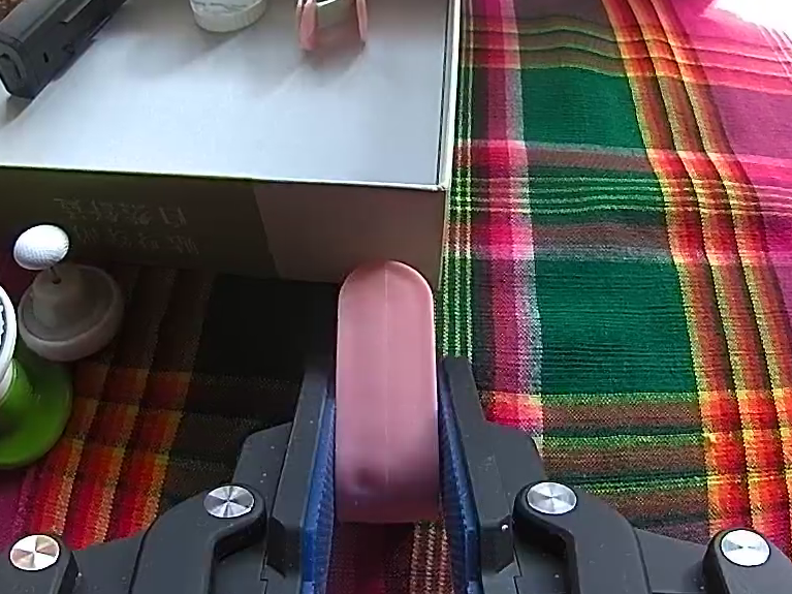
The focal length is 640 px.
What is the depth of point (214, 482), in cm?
11.7
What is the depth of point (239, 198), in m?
0.124
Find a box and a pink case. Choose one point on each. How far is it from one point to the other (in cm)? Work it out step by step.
Box: at (186, 148), depth ≈ 17.6 cm
Pink case: at (386, 451), depth ≈ 10.1 cm
Difference in the image plane ≈ 8.2 cm
Depth difference = 17.6 - 10.1 = 7.5 cm
Total distance = √(difference in the image plane² + depth difference²) = √(8.2² + 7.5²) = 11.1 cm
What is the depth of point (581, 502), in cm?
7.7
